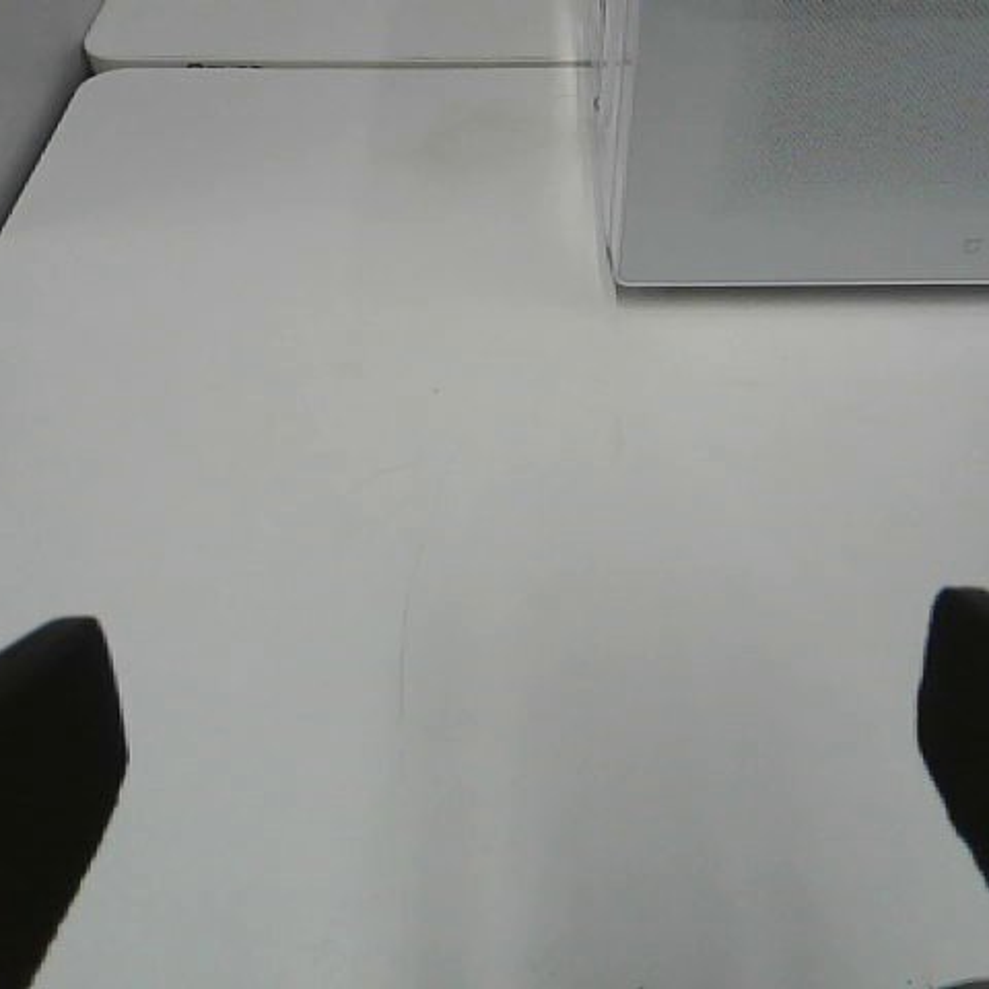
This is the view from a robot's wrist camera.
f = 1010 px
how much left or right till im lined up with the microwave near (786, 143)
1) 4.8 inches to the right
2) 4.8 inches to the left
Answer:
1
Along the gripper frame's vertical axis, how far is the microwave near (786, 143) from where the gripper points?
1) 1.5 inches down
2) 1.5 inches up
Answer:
2
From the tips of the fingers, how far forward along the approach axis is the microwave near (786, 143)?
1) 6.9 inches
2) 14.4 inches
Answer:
2
